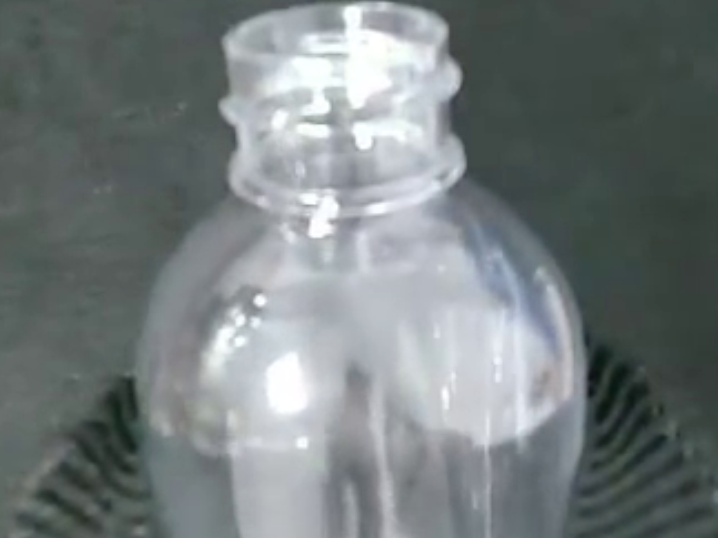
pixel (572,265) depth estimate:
0.175 m
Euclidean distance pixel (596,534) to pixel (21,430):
0.111 m
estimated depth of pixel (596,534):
0.095 m
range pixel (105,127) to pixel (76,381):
0.043 m
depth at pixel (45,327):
0.172 m
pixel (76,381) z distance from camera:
0.174 m
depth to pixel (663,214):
0.174 m
